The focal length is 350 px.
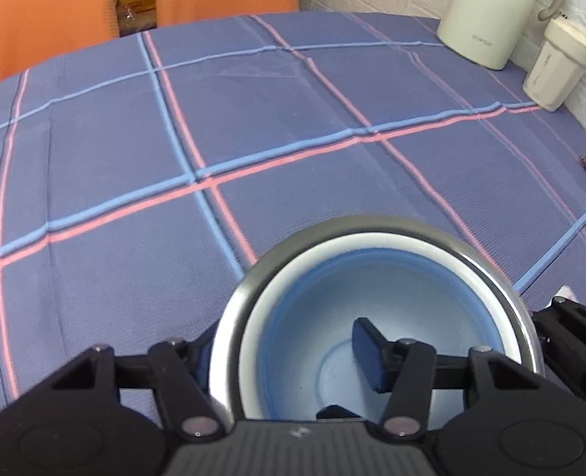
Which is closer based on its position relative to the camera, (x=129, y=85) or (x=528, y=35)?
(x=129, y=85)

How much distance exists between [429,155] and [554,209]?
0.143 metres

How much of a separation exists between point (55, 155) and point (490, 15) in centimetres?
55.6

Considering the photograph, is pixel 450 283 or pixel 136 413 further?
pixel 450 283

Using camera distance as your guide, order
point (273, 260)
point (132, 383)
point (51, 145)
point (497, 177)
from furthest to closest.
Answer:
point (497, 177) > point (51, 145) > point (273, 260) > point (132, 383)

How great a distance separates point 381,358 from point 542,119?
46.3 cm

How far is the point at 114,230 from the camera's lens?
0.186m

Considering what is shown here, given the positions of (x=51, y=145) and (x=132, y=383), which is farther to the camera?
(x=51, y=145)

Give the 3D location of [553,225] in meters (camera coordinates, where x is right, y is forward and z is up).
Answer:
(0.234, 0.244, 0.012)

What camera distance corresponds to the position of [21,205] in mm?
185

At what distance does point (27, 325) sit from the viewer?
0.144 m

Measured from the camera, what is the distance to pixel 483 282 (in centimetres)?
13.3

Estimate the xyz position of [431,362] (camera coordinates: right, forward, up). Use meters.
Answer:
(0.038, 0.085, -0.034)

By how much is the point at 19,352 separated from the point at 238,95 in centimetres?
25.1

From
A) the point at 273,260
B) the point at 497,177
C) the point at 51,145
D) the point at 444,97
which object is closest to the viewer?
the point at 273,260

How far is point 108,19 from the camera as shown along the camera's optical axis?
544 millimetres

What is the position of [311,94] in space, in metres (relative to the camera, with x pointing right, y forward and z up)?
(0.016, 0.289, 0.129)

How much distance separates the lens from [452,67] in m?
0.390

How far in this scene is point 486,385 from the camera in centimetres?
7.0

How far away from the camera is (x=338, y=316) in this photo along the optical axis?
0.146 metres

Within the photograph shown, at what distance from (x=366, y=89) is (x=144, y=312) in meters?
0.278

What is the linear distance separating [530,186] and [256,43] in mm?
322

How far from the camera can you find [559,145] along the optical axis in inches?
13.24
